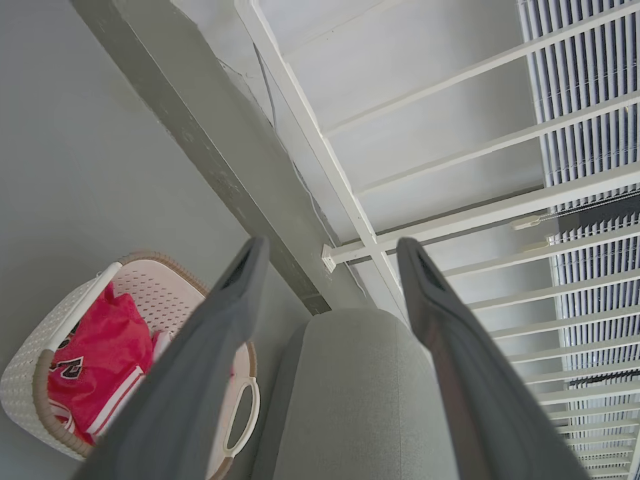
<question>Of the basket located at [29, 373] and point [345, 429], is the latter farther from the camera?</question>
<answer>Yes.</answer>
<question>Of point [591, 415] and point [128, 66], which is a longer way from the camera?</question>
<answer>point [591, 415]</answer>
<question>What's the camera depth reading for point [38, 259]? Give it in centimetres.</question>
<answer>41.9</answer>
<question>What's the z-distance of point [635, 247] from the camera? Give it in centimetres.</question>
<answer>94.2</answer>
